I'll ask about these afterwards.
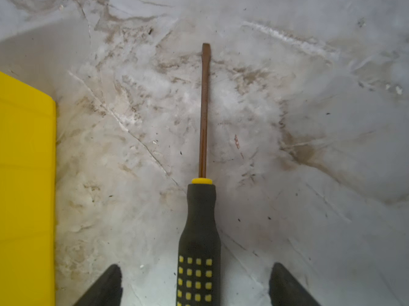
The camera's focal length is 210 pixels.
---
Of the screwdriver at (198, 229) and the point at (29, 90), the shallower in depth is the screwdriver at (198, 229).
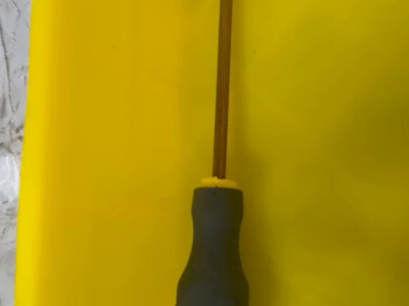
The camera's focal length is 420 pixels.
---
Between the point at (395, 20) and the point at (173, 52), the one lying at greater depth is the point at (173, 52).
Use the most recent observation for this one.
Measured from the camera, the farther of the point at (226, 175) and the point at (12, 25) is the point at (12, 25).
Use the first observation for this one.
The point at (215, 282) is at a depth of eleven centimetres.
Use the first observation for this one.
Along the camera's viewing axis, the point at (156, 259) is fourteen centimetres out.
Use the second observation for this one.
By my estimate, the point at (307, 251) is fifteen centimetres from the camera.
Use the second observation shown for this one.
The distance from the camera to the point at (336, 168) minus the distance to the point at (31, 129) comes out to three centimetres.
